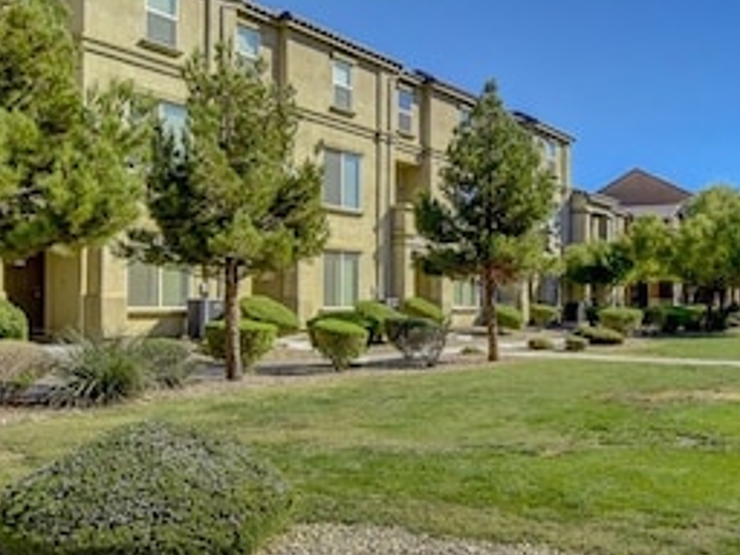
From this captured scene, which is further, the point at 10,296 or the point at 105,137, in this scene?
the point at 10,296

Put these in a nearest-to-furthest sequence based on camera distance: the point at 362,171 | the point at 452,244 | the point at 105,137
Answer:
the point at 105,137 → the point at 452,244 → the point at 362,171

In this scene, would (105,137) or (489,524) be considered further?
(105,137)

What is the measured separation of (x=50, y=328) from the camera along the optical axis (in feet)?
71.9

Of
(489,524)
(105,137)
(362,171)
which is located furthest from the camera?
(362,171)

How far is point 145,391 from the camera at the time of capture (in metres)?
15.2

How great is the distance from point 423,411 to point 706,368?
9.30m

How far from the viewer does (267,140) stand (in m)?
16.1

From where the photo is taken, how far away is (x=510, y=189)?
63.9ft

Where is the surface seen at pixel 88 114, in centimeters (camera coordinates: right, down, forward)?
(-360, -219, 1215)

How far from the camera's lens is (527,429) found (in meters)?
10.9

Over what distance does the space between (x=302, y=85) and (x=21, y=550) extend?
73.6 ft

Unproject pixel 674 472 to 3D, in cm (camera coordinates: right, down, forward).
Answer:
(315, 203, 778)

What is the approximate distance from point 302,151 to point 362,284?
512 cm

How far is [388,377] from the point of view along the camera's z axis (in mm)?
17599

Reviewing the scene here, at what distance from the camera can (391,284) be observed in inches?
1188

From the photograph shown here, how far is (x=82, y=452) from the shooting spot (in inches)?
248

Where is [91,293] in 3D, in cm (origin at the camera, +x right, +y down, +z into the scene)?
(-632, 42, 2138)

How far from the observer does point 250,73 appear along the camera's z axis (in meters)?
16.3

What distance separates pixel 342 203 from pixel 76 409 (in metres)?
15.6

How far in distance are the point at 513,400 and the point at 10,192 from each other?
7906mm

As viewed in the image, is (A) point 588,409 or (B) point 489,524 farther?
(A) point 588,409

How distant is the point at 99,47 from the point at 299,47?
6.95 m
